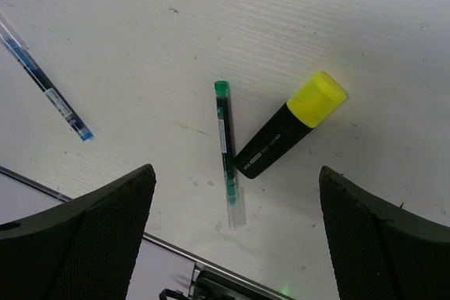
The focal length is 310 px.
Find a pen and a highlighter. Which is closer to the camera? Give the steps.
Pen: pixel (221, 85), depth ≈ 23.1 cm
Highlighter: pixel (320, 96), depth ≈ 20.3 cm
Depths: 20.3 < 23.1
Closer: highlighter
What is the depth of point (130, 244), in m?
0.121
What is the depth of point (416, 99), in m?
0.199
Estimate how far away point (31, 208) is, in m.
0.398
